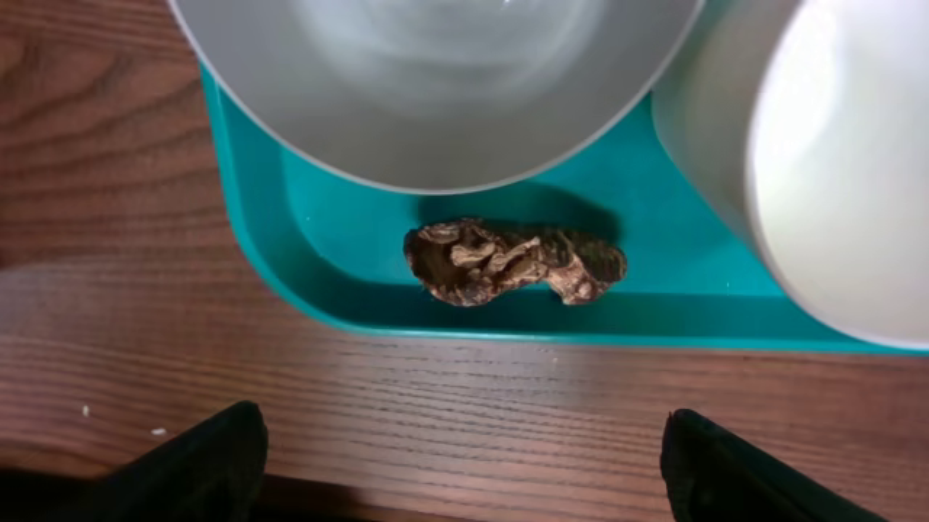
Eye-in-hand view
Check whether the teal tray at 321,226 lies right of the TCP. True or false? false
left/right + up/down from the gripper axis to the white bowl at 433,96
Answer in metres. 0.009 m to the left and 0.054 m up
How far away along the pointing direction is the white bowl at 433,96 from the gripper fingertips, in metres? 0.081 m
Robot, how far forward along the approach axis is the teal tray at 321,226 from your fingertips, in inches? 3.5 in
